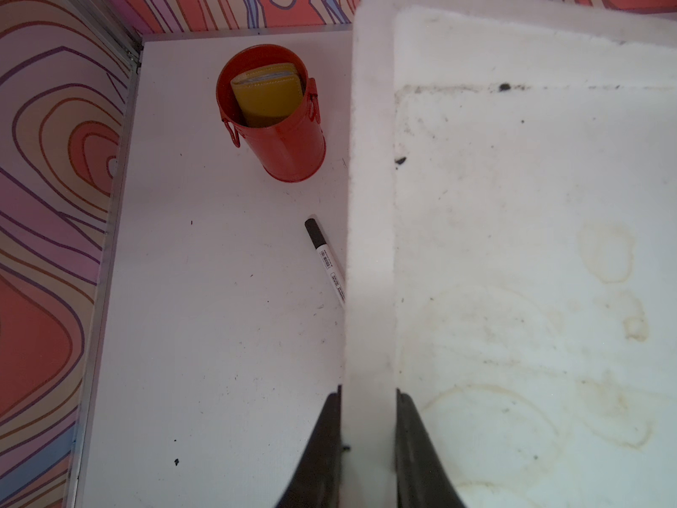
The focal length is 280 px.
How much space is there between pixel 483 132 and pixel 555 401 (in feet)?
0.349

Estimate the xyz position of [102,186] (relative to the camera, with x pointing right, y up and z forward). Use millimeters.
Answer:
(-346, 94, 453)

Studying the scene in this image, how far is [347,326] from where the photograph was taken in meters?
0.083

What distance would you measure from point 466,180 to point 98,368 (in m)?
0.458

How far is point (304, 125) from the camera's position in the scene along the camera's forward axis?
1.022ft

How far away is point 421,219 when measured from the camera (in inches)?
4.55

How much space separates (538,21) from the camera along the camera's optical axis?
105 mm

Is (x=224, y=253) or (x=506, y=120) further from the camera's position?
(x=224, y=253)

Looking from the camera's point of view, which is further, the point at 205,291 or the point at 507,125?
the point at 205,291

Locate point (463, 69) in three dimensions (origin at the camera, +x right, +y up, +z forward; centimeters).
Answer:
(5.6, 7.7, 12.1)

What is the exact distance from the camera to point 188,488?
1.092 feet

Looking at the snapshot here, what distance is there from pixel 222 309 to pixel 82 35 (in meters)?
0.414

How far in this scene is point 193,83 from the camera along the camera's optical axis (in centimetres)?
43.8

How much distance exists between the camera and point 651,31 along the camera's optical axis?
10.4 cm

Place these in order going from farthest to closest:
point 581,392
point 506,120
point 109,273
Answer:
1. point 109,273
2. point 506,120
3. point 581,392

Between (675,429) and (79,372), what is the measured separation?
0.568 meters

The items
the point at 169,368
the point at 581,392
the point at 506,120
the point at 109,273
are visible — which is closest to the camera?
the point at 581,392

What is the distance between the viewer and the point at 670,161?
0.111m

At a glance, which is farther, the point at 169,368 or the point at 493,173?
the point at 169,368

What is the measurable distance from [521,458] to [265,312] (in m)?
0.301

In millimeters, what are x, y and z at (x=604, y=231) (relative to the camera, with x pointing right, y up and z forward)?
(113, 9, 110)

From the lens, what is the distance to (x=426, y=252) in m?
0.113

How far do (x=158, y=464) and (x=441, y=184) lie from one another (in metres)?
0.415
